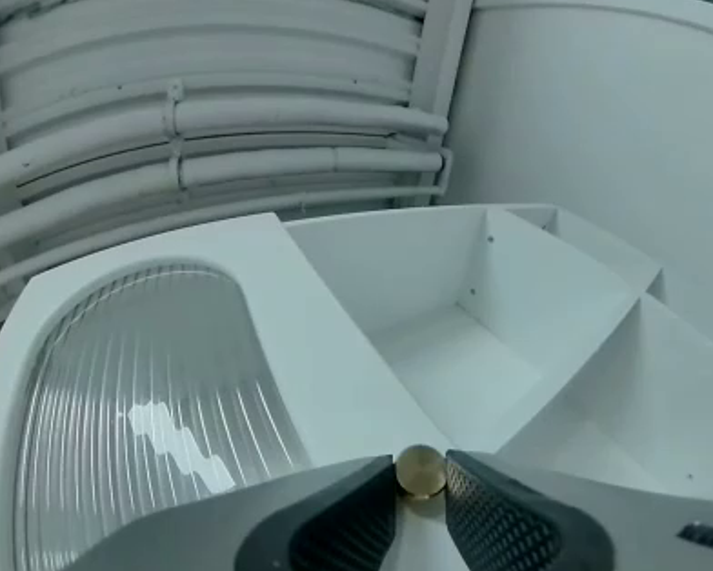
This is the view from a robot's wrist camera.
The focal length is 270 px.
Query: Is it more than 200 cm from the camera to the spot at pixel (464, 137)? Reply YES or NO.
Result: NO
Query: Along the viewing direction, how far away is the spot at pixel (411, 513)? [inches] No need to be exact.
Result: Its depth is about 4 in.
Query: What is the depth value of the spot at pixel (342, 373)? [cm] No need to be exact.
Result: Depth: 15 cm.
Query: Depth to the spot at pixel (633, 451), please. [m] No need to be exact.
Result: 0.27 m.
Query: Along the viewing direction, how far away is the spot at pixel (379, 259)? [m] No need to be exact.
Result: Its depth is about 0.44 m.
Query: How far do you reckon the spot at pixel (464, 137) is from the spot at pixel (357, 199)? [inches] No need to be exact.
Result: About 25 in apart.
